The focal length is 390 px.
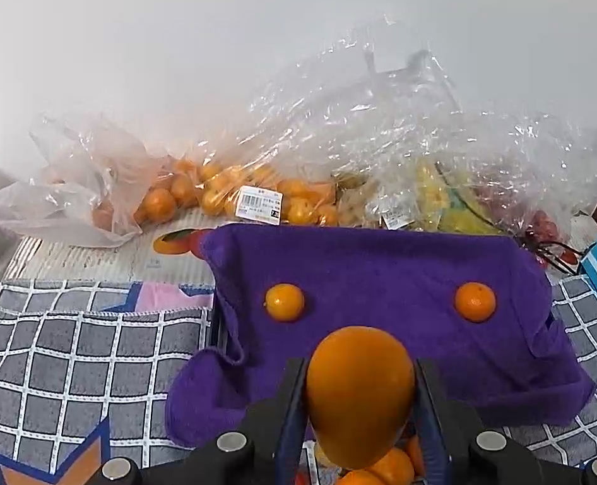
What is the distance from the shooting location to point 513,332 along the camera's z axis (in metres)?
0.345

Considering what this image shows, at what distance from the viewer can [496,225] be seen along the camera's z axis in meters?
0.436

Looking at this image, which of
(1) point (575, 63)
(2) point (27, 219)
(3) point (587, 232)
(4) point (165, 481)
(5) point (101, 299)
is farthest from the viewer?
(3) point (587, 232)

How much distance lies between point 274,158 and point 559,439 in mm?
415

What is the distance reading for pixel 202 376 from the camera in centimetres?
26.5

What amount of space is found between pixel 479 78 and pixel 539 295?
0.299 m

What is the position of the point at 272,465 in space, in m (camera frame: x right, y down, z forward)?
(-0.007, 0.044, 0.068)

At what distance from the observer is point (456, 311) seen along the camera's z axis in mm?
359

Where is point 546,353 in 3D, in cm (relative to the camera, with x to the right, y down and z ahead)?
(23.3, 10.5, 30.3)

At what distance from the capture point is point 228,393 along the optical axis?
0.875 ft

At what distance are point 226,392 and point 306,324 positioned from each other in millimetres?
107

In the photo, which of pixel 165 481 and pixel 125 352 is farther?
pixel 125 352

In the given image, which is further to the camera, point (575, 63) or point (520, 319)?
point (575, 63)

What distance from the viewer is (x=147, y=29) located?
15.46 inches

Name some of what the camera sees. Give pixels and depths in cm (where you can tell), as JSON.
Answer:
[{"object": "purple towel", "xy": [401, 330]}, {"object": "grid-patterned cloth", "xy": [70, 373], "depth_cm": 28.8}]

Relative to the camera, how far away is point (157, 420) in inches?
10.23

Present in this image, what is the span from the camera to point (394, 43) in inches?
16.70

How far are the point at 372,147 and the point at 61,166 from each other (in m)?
0.336
